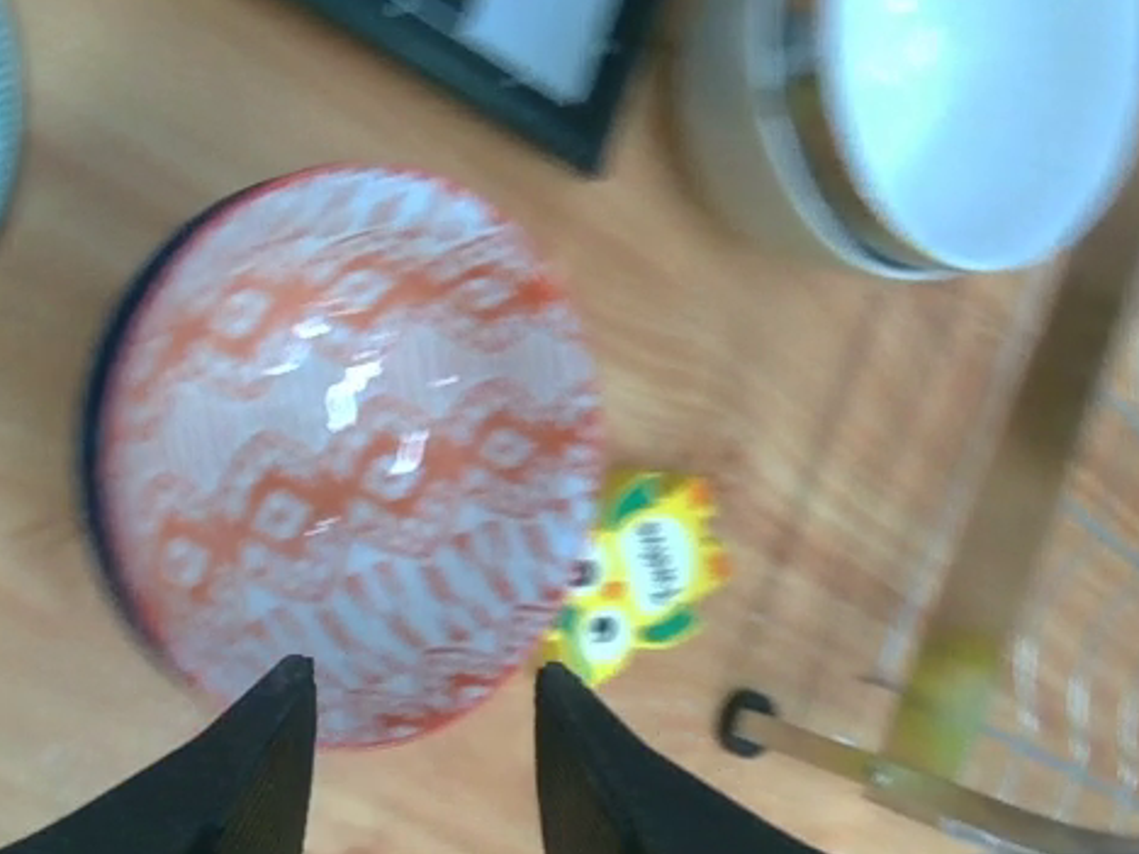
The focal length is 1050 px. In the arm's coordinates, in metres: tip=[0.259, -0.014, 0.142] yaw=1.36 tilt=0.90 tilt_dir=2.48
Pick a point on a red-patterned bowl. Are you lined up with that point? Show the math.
Red-patterned bowl: pixel (351, 405)
Going straight down, the gripper lands at: (219, 597)
Offset right in the picture ≈ 0.036 m
Offset up in the picture ≈ 0.045 m
Picture right, in the arm's axes = (cos(yaw), sin(yaw)) = (cos(1.36), sin(1.36)) = (0.209, 0.978)
Picture up, in the arm's axes = (-sin(yaw), cos(yaw)) = (-0.978, 0.209)
Move = offset right * picture right + offset up * picture up = 0.036 * (0.209, 0.978) + 0.045 * (-0.978, 0.209) = (-0.036, 0.045) m
Goal = tip + move = (0.259, -0.014) + (-0.036, 0.045) = (0.223, 0.031) m
Distance to move = sqrt((-0.036)^2 + 0.045^2) = 0.058 m
Lined up (within 0.02 m)? 0.058 >= 0.02, so no
